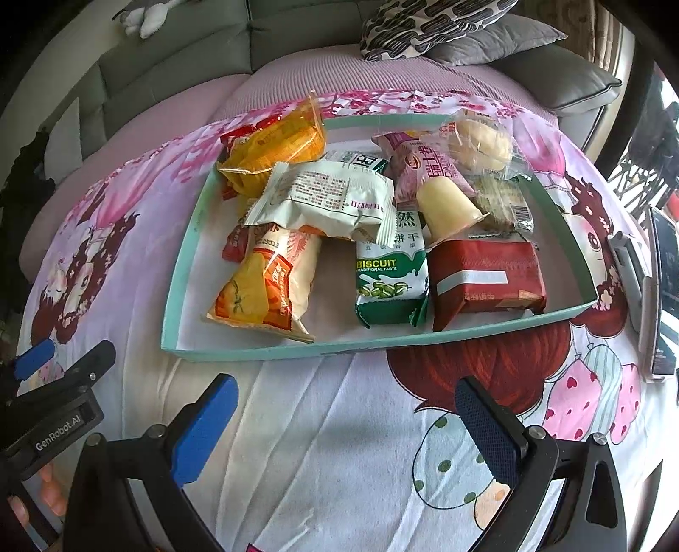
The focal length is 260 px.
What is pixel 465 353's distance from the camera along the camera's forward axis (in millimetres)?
143

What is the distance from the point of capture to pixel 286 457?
0.127 metres

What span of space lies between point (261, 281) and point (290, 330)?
31mm

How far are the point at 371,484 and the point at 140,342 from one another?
206mm

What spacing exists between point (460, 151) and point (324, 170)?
0.105 metres

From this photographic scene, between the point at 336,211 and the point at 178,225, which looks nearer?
the point at 336,211

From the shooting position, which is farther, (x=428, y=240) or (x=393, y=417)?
(x=428, y=240)

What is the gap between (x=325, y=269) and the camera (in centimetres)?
17.6

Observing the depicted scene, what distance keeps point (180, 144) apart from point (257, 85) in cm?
23.3

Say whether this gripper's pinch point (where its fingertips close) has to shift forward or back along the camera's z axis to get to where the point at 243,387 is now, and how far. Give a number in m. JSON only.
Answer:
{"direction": "forward", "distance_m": 0.019}

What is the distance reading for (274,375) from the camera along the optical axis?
5.92 inches

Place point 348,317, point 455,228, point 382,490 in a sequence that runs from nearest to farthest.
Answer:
point 382,490, point 455,228, point 348,317

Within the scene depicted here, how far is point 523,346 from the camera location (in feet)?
0.455

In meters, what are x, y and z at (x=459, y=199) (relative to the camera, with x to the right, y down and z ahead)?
(0.070, -0.060, 0.139)

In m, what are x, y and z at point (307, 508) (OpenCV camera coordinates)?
(-0.021, 0.117, 0.112)

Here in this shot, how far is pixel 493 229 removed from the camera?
0.164 metres

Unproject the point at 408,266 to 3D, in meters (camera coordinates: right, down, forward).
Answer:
(0.035, -0.018, 0.140)

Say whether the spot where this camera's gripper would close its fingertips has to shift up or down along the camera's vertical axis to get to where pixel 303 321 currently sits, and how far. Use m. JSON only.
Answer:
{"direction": "up", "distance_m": 0.023}

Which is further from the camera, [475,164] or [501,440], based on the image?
[475,164]

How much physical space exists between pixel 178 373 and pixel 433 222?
0.657 ft

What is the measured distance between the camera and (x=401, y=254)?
0.145 meters

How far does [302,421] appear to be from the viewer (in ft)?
0.447

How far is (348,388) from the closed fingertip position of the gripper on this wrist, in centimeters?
1.9

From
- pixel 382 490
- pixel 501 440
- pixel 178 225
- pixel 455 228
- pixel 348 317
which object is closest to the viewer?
pixel 501 440

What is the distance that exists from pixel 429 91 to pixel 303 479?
519 mm

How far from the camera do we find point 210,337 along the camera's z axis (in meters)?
0.165

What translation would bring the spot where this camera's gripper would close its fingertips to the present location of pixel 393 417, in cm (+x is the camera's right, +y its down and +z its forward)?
(2.6, 2.8, 0.3)
